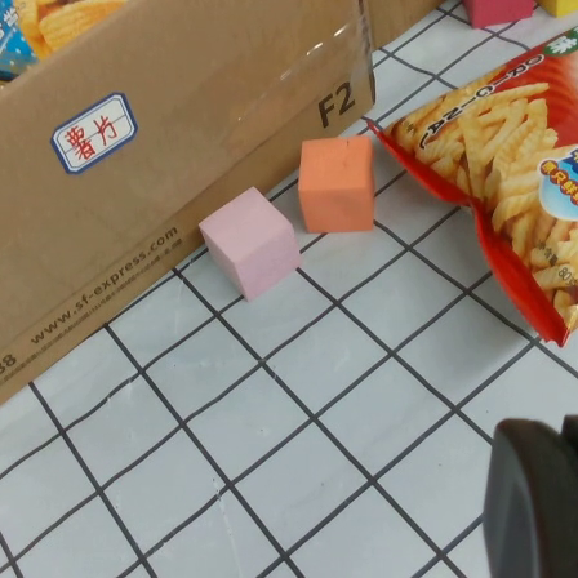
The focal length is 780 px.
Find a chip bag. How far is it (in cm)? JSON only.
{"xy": [547, 145], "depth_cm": 34.4}
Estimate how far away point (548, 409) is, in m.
0.334
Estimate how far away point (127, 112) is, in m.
0.344
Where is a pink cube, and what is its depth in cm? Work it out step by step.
Location: (249, 236)
Opposite edges: (226, 205), (281, 280)
Apparent size = √((281 - 226)² + (280 - 205)²) = 93 px
Actual size ≈ 4.8 cm
Depth = focal length · actual size / apparent size = 780 · 4.8 / 93 = 40.3 cm
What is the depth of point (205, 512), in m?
0.345
